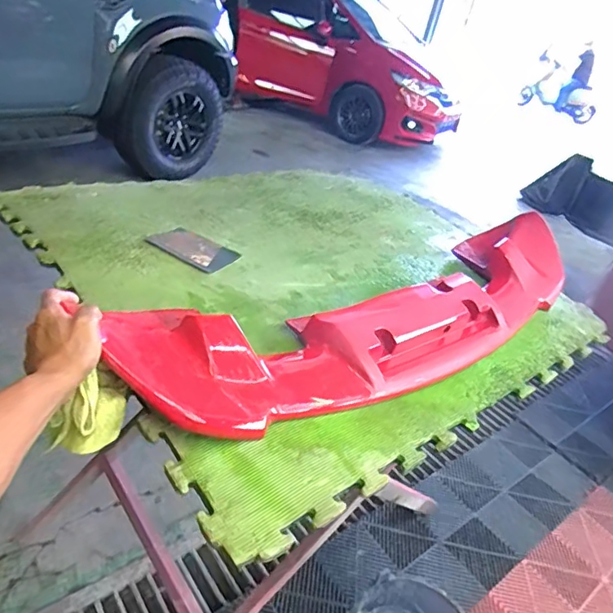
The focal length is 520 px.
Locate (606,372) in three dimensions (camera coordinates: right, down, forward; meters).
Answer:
(1.476, 0.327, 2.544)

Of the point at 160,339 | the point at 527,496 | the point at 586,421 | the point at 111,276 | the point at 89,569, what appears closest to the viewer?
the point at 160,339

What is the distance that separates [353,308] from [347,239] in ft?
1.228

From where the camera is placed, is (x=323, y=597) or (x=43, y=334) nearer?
(x=43, y=334)

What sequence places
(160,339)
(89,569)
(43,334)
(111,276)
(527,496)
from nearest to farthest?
(43,334)
(160,339)
(111,276)
(89,569)
(527,496)

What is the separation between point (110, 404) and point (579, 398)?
7.800 ft

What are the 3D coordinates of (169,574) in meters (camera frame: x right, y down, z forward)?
(-0.307, 0.599, 1.154)

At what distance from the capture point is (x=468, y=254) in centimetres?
118.5

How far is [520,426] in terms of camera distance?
213.2 cm

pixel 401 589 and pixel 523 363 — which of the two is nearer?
pixel 523 363

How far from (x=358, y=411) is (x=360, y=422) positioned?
0.018 meters

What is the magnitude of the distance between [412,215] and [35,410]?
1053 mm

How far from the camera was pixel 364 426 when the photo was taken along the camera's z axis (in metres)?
0.718

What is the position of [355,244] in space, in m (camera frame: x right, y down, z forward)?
(0.110, -0.141, 1.167)

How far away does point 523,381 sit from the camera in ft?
2.991

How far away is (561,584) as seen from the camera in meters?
1.577

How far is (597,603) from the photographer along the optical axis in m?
1.545

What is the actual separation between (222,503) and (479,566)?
1.316m

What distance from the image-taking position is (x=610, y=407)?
2.371m

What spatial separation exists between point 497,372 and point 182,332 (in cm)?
55.9

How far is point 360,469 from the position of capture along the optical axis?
0.661m

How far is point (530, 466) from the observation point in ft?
6.434

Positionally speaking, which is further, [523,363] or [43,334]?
[523,363]
